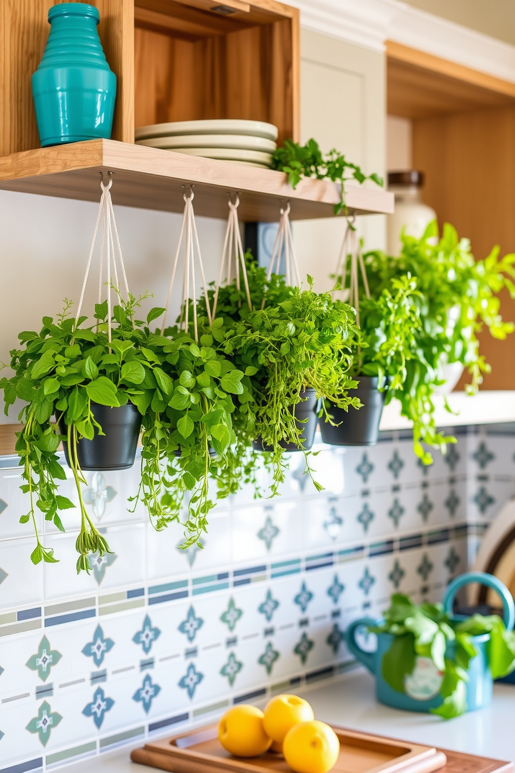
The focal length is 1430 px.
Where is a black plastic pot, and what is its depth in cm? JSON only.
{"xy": [111, 439], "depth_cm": 194.5}
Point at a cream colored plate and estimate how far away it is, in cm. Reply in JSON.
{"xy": [210, 129], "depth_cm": 212.4}
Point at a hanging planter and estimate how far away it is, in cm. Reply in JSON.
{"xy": [194, 399], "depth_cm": 196.7}
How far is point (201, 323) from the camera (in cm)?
220.7
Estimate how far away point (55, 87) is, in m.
2.005
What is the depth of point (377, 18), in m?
2.593
